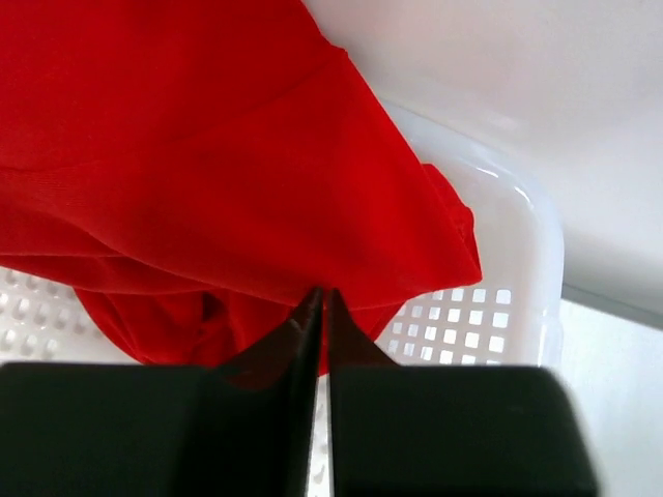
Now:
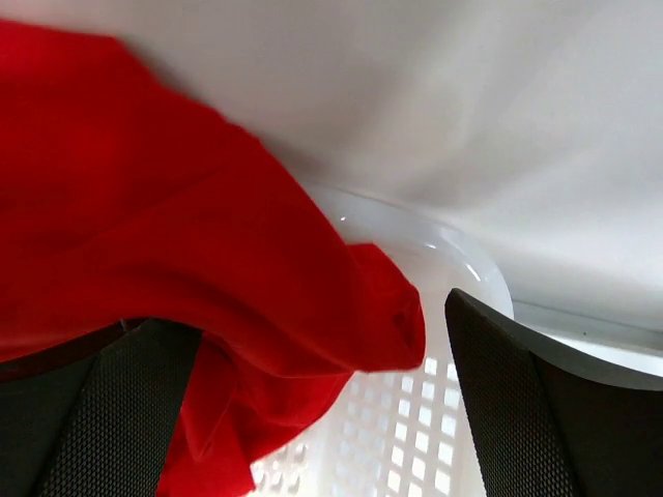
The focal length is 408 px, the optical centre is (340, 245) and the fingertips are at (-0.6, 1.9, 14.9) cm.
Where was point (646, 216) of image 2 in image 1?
out of view
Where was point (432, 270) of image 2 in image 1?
[488, 199]
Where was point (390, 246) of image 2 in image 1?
[449, 170]
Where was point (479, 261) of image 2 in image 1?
[532, 191]
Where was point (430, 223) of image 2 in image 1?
[481, 146]
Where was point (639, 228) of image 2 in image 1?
out of view
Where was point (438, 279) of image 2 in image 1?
[491, 208]
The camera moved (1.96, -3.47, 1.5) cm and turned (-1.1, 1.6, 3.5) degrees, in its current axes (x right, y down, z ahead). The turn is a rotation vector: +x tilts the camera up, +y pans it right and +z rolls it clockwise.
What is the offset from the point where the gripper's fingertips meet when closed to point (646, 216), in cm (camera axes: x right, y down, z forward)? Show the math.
Same point in image 1: out of view, so can't triangulate
Depth by eye: about 16.3 cm
Right of the camera: about 12.4 cm
Down from the camera: about -1.2 cm
From the fingertips = (right, down, depth) - fingertips = (12.4, -1.2, 16.3) - (-0.6, 1.9, 14.9) = (13.0, -3.1, 1.4) cm
Between the fingers? no
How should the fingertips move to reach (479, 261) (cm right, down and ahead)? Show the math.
Same point in image 1: (532, 191)
Lens distortion: small
Corrected for the turn = (532, 191) rotated by (1.1, -1.6, -3.5) degrees = (515, 173)
Shift in y = 173 - 261 = -88 px
Pixels from centre = 173 - 245 = -72 px
Depth = (focal length * move down - pixels from centre * move ahead) / shift = (408 * (-3.47) - (-72) * 1.5) / (-88) = (-1415.76 - (-108)) / (-88) = -1307.76 / (-88) = 14.9 cm
Right of the camera = (x - centre x) * depth / focal length = (479 - 340) * 14.9 / 408 = 5.1 cm
Down from the camera = (y - centre y) * depth / focal length = (261 - 245) * 14.9 / 408 = 0.6 cm
From the fingertips = (right, down, depth) - fingertips = (5.1, 0.6, 14.9) - (-0.6, 1.9, 14.9) = (5.7, -1.3, 0.0) cm
Between the fingers? no
